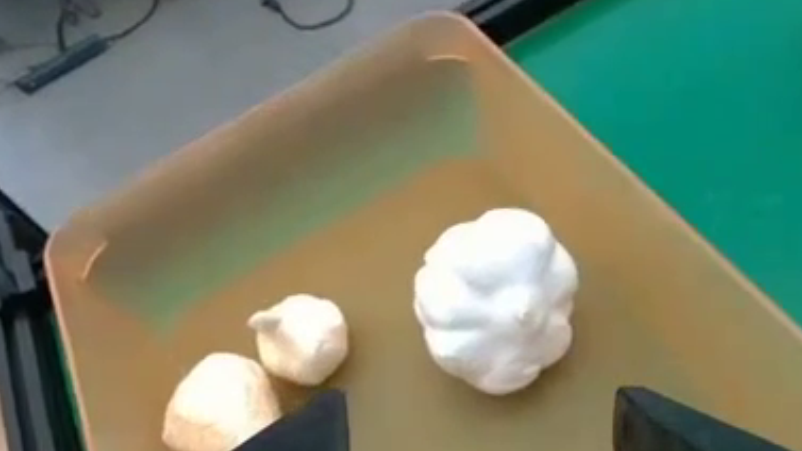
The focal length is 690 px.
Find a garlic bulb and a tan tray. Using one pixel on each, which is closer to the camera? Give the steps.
Garlic bulb: at (496, 281), depth ≈ 22.1 cm
Tan tray: at (303, 205), depth ≈ 30.7 cm
Compare the depths: 22.1 < 30.7
Answer: garlic bulb
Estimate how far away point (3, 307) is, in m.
0.31
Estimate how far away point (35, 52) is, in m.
2.23
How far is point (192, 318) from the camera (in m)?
0.31
